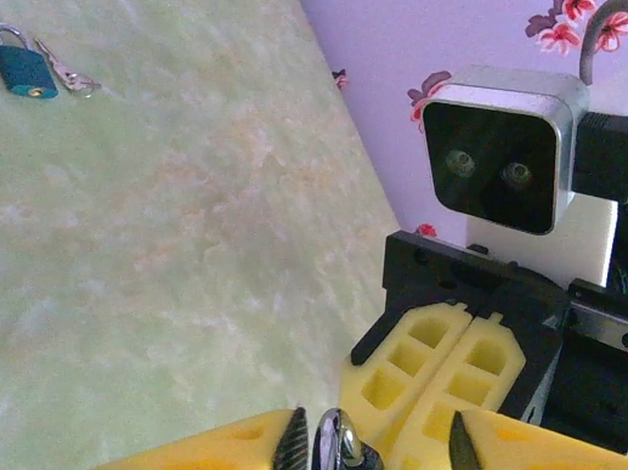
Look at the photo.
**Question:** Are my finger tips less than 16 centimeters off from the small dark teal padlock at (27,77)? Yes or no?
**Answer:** no

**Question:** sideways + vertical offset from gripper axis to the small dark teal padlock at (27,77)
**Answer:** 19.7 centimeters to the left, 3.0 centimeters up

